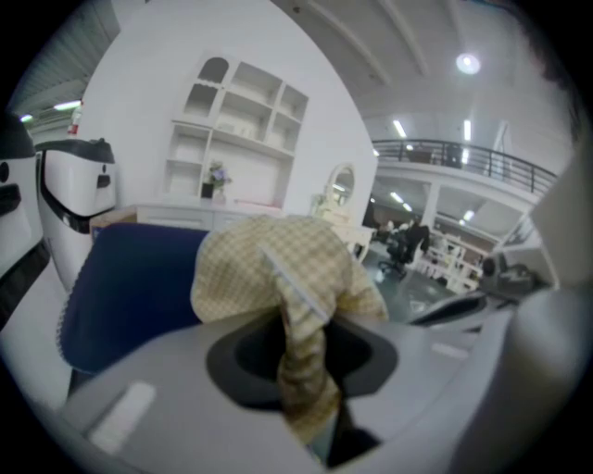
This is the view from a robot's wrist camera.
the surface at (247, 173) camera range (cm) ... 114.5
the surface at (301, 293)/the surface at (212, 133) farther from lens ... surface at (212, 133)
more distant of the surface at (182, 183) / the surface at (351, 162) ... surface at (351, 162)
